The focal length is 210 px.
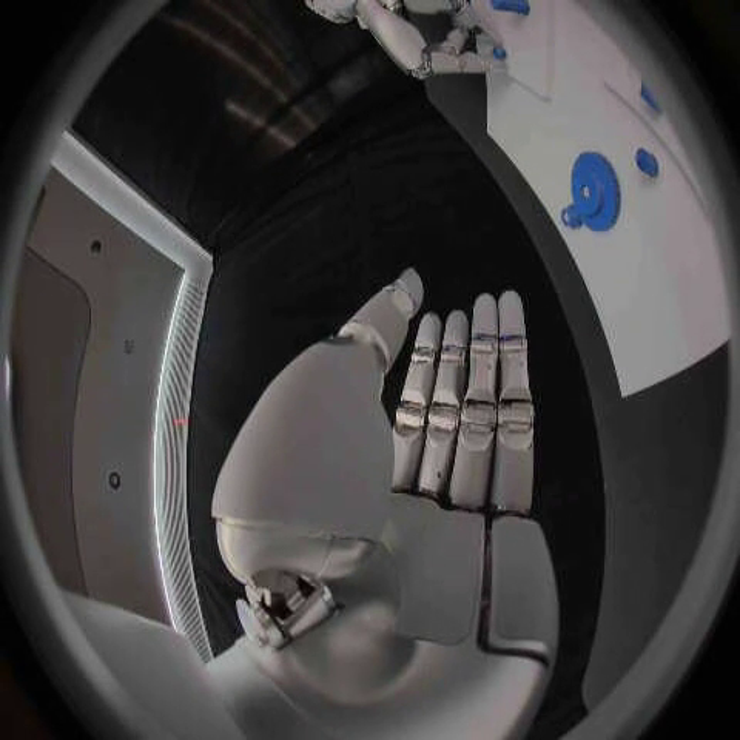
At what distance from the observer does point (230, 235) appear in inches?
48.34

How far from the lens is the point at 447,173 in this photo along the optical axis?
700 mm

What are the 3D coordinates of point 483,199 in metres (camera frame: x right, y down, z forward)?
(0.427, -0.530, 0.629)

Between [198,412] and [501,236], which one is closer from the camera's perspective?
[501,236]

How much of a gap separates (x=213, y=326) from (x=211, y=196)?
71.7 cm

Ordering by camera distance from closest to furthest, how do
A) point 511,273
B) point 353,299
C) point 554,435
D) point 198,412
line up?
point 554,435
point 511,273
point 353,299
point 198,412

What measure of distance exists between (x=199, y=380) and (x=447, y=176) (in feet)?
5.58

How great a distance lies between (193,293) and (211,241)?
14.34 inches

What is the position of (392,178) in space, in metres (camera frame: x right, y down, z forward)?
(0.090, -0.711, 0.794)

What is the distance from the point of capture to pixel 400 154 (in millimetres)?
804

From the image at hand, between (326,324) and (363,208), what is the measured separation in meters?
0.46

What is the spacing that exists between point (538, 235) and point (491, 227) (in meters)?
0.50

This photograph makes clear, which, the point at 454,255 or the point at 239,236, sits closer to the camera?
the point at 454,255

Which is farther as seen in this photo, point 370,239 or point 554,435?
point 370,239

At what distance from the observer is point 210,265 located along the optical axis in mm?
1306

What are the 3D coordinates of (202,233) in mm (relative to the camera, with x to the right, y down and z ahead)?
(-1306, -847, 1141)

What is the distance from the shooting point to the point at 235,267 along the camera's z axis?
1162 mm

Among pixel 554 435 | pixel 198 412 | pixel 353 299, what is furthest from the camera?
pixel 198 412

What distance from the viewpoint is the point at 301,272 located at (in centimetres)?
88.8

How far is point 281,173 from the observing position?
0.97 m

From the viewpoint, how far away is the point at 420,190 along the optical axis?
0.73m

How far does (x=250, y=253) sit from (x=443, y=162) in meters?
1.17

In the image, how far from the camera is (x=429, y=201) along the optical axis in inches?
27.88
